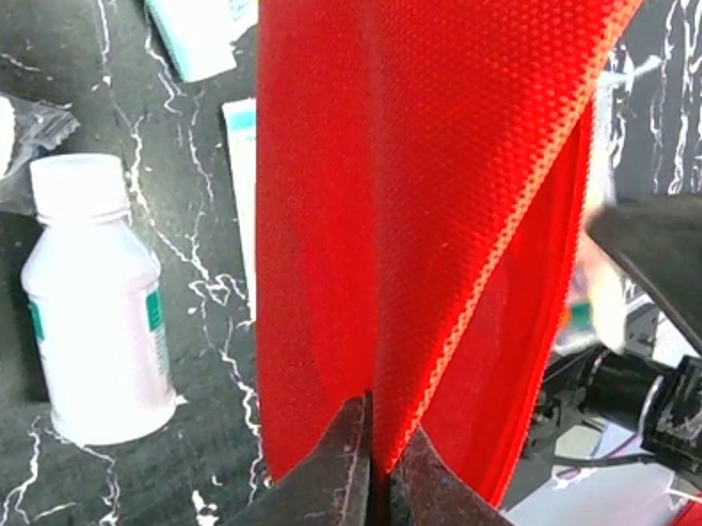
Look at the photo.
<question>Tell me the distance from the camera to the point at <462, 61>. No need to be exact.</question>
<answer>93 millimeters.</answer>
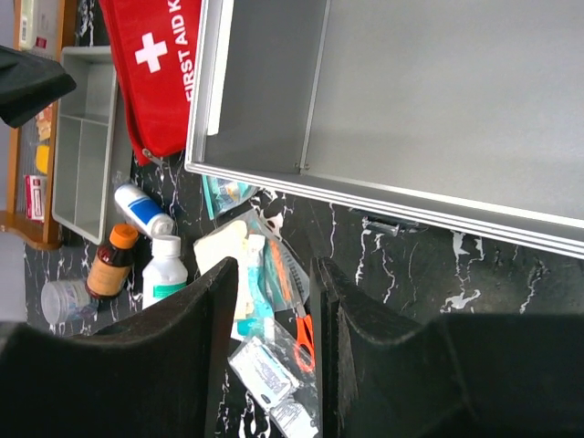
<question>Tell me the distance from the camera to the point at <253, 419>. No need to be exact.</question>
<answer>355 millimeters.</answer>
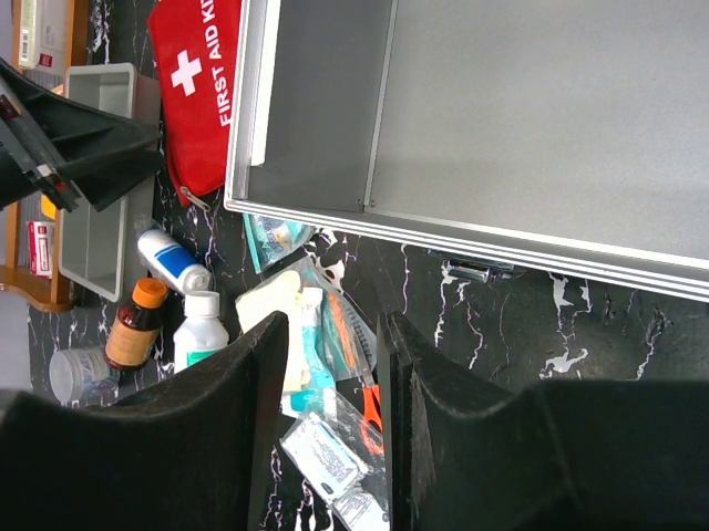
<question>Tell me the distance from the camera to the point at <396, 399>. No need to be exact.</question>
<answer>99 millimeters.</answer>
